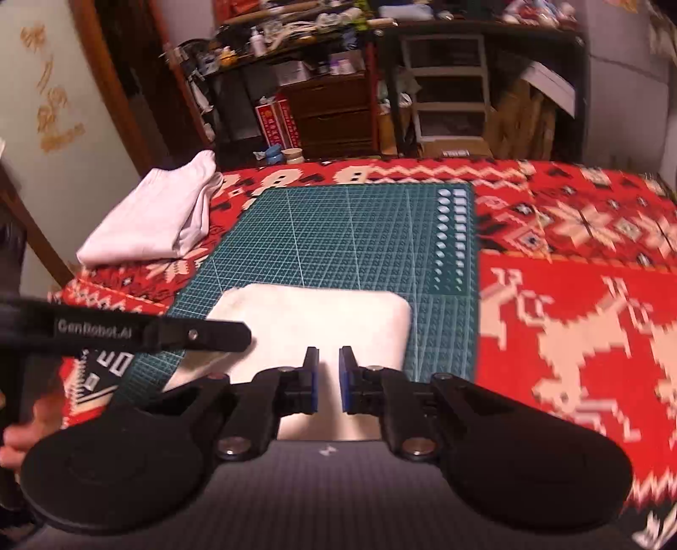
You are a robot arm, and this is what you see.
1. how much deeper in the frame is the green cutting mat @ (x=364, y=237) than the folded cream garment @ (x=313, y=322)
12.0 centimeters.
2. how much deeper in the frame is the folded white garment @ (x=157, y=216) than the red patterned tablecloth @ (x=571, y=296)
22.4 centimeters.
3. how much deeper in the frame is the spot at pixel (x=120, y=163) than the spot at pixel (x=480, y=304)
112.0 centimeters.
4. how much deeper in the frame is the spot at pixel (x=317, y=105) than the spot at pixel (x=250, y=210)
112.8 centimeters.
